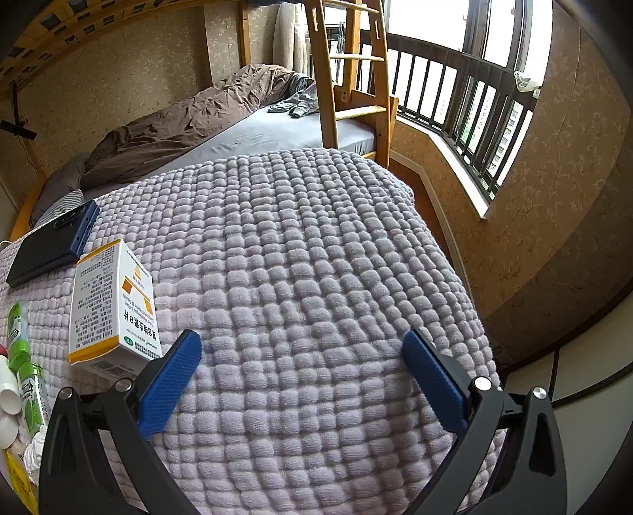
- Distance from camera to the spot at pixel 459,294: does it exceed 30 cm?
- no
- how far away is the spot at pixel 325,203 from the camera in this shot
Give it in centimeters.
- 17.4 cm
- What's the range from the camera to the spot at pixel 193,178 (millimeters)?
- 200 mm
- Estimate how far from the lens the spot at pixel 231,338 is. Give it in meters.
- 0.118 m
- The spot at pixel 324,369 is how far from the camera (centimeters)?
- 10.8 cm
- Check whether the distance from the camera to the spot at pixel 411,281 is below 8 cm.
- no
